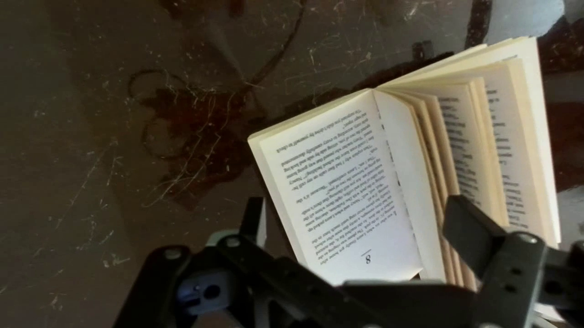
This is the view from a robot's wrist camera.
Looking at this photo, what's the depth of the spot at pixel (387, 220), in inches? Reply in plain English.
The spot at pixel (387, 220) sits 10.7 in from the camera.
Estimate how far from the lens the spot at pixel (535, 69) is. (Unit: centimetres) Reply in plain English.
The camera sees the spot at pixel (535, 69) at a depth of 22.3 cm.
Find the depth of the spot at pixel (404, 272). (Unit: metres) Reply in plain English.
In camera coordinates, the spot at pixel (404, 272) has a depth of 0.285 m.
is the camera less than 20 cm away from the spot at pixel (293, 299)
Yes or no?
Yes.
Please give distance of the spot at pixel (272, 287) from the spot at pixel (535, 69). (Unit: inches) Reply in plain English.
The direct distance between the spot at pixel (272, 287) and the spot at pixel (535, 69) works out to 9.3 in.
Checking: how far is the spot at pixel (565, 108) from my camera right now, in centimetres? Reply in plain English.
The distance between the lens and the spot at pixel (565, 108) is 33.7 cm.
